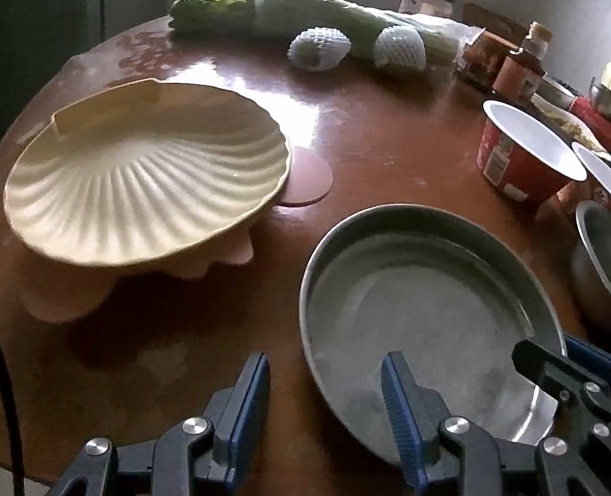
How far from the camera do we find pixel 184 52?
1.123ft

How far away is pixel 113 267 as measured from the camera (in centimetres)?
10.6

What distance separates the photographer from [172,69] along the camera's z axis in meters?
0.30

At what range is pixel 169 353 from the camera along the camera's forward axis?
0.419 ft

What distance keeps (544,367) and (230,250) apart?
14.4cm

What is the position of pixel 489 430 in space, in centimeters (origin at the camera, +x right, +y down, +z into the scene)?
(8.0, 7.9, 11.6)

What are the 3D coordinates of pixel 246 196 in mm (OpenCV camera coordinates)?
(-28, -24, 157)

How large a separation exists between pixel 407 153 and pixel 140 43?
1.275ft

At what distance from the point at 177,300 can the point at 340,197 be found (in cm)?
11.3

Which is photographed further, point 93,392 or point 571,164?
point 571,164

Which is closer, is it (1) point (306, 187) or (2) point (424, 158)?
(1) point (306, 187)

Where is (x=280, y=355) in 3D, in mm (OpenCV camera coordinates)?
(-11, 45, 136)

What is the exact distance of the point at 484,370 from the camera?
13.8 cm

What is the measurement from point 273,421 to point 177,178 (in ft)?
0.42

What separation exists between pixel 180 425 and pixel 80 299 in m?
0.07

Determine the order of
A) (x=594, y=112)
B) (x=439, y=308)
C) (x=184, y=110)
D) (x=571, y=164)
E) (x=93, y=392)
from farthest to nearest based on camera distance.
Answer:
(x=594, y=112), (x=571, y=164), (x=184, y=110), (x=439, y=308), (x=93, y=392)

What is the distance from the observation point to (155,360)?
0.409 ft

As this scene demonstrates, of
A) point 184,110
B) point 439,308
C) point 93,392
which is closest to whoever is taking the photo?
point 93,392

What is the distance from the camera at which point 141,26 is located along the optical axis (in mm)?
427

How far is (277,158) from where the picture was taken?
0.561 feet

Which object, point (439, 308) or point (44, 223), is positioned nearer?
point (44, 223)

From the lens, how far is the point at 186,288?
149 millimetres

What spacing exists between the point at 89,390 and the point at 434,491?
130 millimetres
